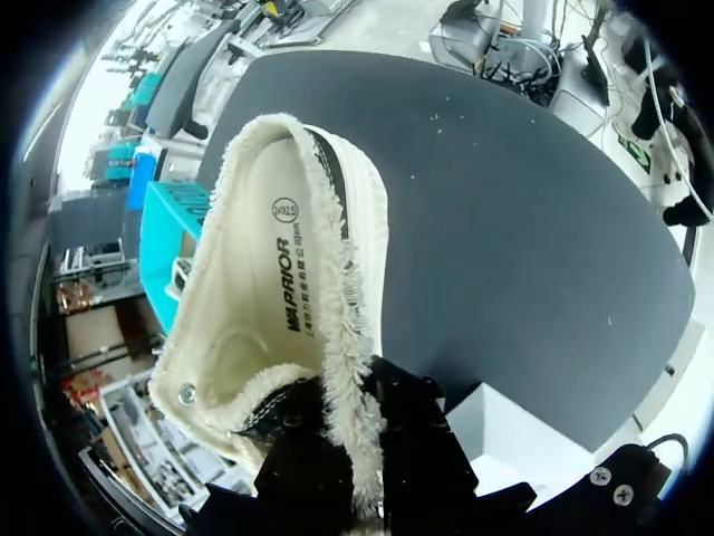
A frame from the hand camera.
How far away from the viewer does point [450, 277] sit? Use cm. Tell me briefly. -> It's about 28.9 centimeters away.
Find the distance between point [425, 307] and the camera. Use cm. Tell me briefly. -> 30.8 centimeters from the camera.
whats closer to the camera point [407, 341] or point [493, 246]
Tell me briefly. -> Point [493, 246] is nearer.
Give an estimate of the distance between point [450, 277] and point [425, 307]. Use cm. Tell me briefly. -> Straight line: 5.3 centimeters.
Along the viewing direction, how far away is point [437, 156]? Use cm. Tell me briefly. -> About 27.1 centimeters from the camera.
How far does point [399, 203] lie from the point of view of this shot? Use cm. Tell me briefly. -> It's about 30.1 centimeters away.
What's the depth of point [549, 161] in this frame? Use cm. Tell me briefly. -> It's roughly 20.9 centimeters from the lens.
